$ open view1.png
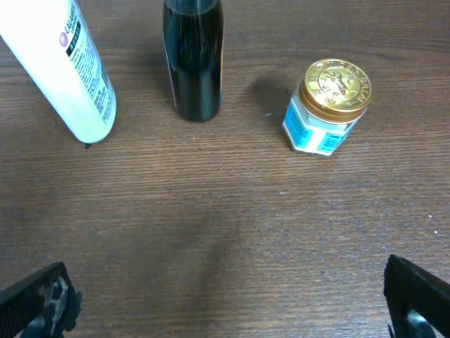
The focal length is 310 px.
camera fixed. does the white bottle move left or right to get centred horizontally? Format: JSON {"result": "right"}
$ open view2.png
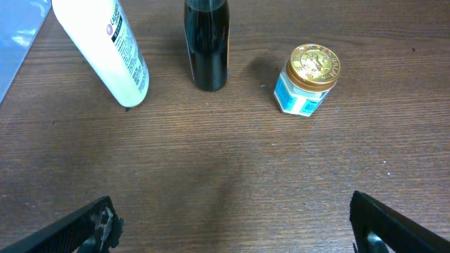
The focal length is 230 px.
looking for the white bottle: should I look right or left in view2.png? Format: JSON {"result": "left"}
